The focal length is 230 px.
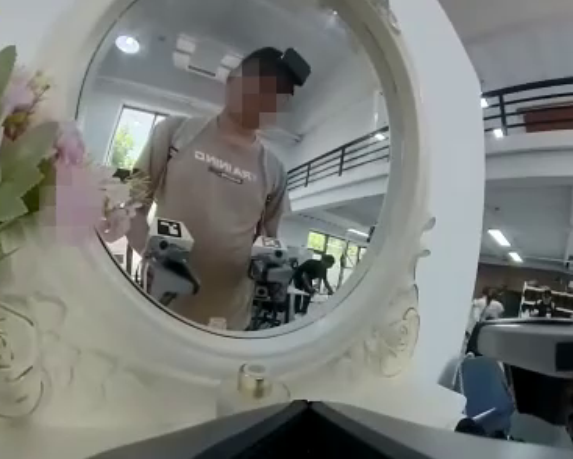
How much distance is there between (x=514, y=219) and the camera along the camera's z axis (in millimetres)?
2943

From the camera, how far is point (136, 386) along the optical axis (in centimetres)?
17.0

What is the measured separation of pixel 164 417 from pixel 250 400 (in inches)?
4.36

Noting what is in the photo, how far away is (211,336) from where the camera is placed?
0.732 feet

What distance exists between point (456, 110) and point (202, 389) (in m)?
0.90

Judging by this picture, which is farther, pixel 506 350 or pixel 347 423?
pixel 506 350

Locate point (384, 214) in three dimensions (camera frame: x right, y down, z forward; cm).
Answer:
(17.1, -3.1, 40.1)

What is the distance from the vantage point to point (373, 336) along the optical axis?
0.32m

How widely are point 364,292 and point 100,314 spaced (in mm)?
315

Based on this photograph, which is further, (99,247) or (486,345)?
(99,247)

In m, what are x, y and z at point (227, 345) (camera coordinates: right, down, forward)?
(-0.064, 0.118, 0.221)

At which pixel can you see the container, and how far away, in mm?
(253, 381), 170 mm

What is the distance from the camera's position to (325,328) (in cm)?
28.1

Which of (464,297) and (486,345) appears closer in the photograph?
(486,345)

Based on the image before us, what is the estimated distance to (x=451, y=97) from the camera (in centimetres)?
58.4

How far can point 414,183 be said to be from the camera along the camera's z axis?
37.4cm

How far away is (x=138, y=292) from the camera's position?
195 millimetres

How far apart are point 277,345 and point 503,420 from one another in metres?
0.46
